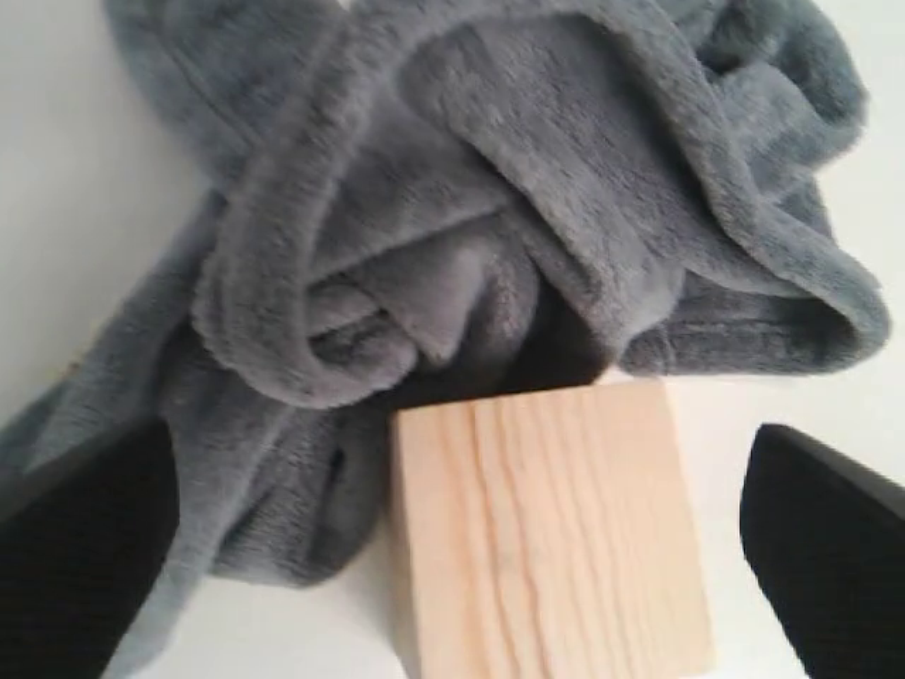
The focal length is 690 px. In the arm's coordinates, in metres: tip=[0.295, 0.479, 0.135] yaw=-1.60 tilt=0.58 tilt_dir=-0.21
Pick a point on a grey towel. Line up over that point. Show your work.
Grey towel: at (423, 214)
Going straight down, the gripper lands at: (423, 492)
Offset right in the image ≈ -0.003 m
Offset up in the image ≈ 0.072 m
Image right, in the arm's axes = (cos(yaw), sin(yaw)) = (cos(-1.60), sin(-1.60)) = (-0.029, -1.000)
Image up, in the arm's axes = (-sin(yaw), cos(yaw)) = (1.000, -0.029)
Move = offset right × image right + offset up × image up = -0.003 × (-0.029, -1.000) + 0.072 × (1.000, -0.029) = (0.072, 0.001) m
Goal = tip + move = (0.295, 0.479) + (0.072, 0.001) = (0.367, 0.480) m
Distance to move = √(0.072² + 0.001²) = 0.072 m
Lined up before the move (within 0.02 m)? 0.072 ≥ 0.02, so no
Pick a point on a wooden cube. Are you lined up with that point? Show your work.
Wooden cube: at (543, 538)
Going straight down, the gripper lands at: (423, 492)
Offset right in the image ≈ 0.031 m
Offset up in the image ≈ -0.011 m
Image right, in the arm's axes = (cos(yaw), sin(yaw)) = (cos(-1.60), sin(-1.60)) = (-0.029, -1.000)
Image up, in the arm's axes = (-sin(yaw), cos(yaw)) = (1.000, -0.029)
Move = offset right × image right + offset up × image up = 0.031 × (-0.029, -1.000) + (-0.011) × (1.000, -0.029) = (-0.012, -0.031) m
Goal = tip + move = (0.295, 0.479) + (-0.012, -0.031) = (0.283, 0.448) m
Distance to move = √((-0.012)² + (-0.031)²) = 0.033 m
Lined up (within 0.02 m)? 0.033 ≥ 0.02, so no
